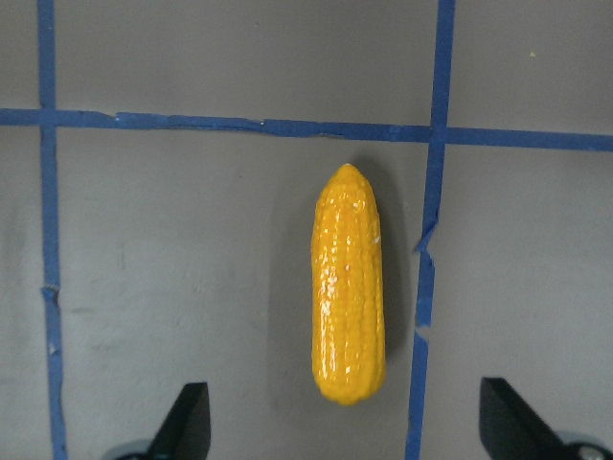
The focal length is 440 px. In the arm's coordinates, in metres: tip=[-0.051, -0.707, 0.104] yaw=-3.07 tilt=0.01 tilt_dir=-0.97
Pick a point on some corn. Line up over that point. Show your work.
Corn: pixel (348, 356)
Going straight down, the gripper lands at: (333, 331)
Gap right in the picture ≈ 0.007 m
Gap up in the picture ≈ -0.013 m
Picture right, in the arm's axes = (cos(yaw), sin(yaw)) = (cos(-3.07), sin(-3.07)) = (-0.997, -0.072)
Picture up, in the arm's axes = (-sin(yaw), cos(yaw)) = (0.072, -0.997)
Move = gap right × picture right + gap up × picture up = 0.007 × (-0.997, -0.072) + (-0.013) × (0.072, -0.997) = (-0.008, 0.012) m
New position = tip + move = (-0.051, -0.707) + (-0.008, 0.012) = (-0.059, -0.695) m
Distance to move = √((-0.008)² + 0.012²) = 0.014 m
Lined up already (within 0.02 m)? 0.014 < 0.02, so yes
